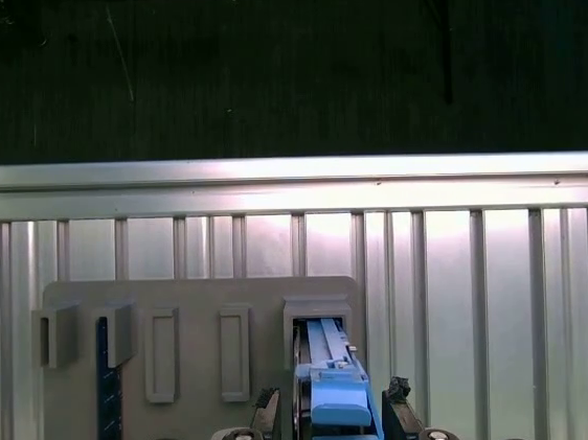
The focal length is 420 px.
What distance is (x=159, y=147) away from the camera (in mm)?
1095

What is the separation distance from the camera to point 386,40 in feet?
3.60

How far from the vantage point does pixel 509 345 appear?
270mm

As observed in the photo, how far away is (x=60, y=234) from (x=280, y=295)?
0.15 metres

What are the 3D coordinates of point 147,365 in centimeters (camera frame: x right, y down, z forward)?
(-9.2, 9.1, 25.9)

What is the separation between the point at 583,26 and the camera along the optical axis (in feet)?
3.61

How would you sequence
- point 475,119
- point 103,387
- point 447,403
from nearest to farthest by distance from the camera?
1. point 103,387
2. point 447,403
3. point 475,119

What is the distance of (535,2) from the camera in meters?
1.10

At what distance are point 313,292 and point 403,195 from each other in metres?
0.09

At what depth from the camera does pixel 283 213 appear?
279 mm

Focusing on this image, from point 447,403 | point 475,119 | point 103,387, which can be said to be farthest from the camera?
point 475,119

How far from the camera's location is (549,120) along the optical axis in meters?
1.07

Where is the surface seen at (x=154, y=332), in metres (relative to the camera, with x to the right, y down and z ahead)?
(-0.088, 0.071, 0.261)

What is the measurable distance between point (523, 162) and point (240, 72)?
0.95 meters

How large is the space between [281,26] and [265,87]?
0.17m

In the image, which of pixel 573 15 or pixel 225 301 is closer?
pixel 225 301

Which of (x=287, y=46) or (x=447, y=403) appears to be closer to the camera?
(x=447, y=403)

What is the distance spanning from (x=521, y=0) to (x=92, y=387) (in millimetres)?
1323

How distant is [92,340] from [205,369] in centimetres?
7.5

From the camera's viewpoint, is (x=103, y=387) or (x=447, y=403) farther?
(x=447, y=403)

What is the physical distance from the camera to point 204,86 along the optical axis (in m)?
1.10

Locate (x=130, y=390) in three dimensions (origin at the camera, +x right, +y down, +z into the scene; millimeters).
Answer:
(-106, 110, 267)

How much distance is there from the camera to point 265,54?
3.626 feet
